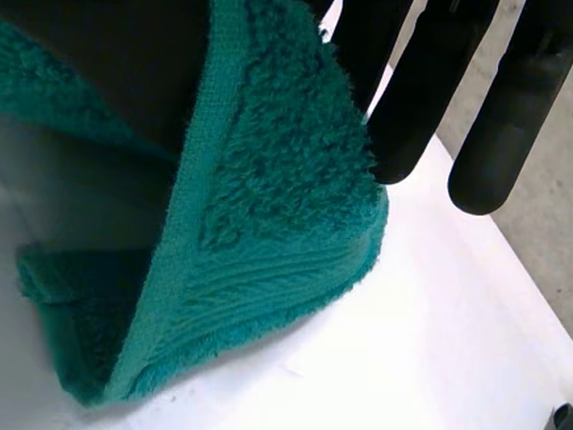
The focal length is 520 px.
Comparing how far the spot at pixel (431, 205) and the spot at pixel (78, 376) are from the camera, the farther is the spot at pixel (431, 205).
Measured point to point, the spot at pixel (540, 363) and the spot at pixel (521, 90) are 39 centimetres apart.
The straight-line distance between the spot at pixel (78, 376) and the spot at pixel (528, 343) is 40 centimetres.
